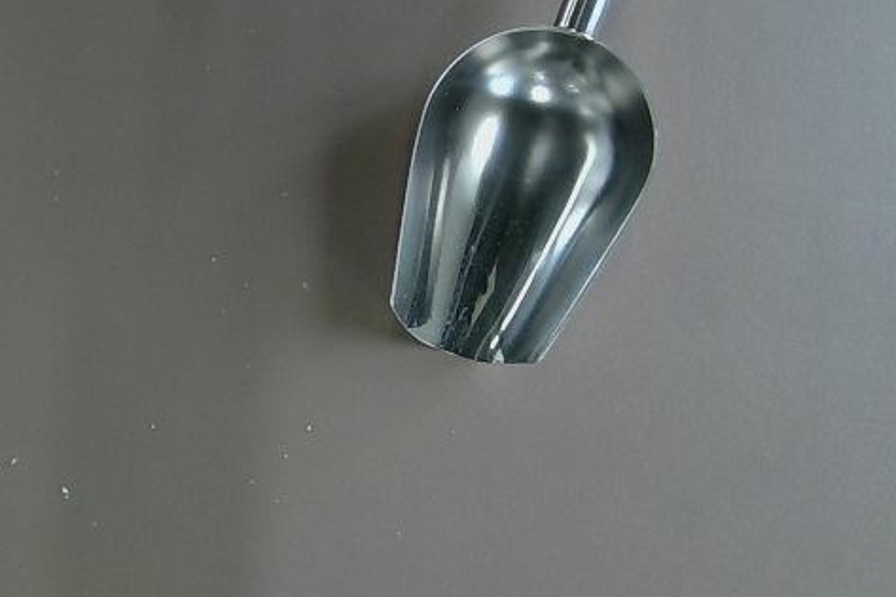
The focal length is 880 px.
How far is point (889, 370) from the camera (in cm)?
38.8
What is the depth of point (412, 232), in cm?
37.3
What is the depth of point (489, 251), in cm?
37.6
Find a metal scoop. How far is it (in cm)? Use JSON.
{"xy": [535, 144], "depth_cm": 37.3}
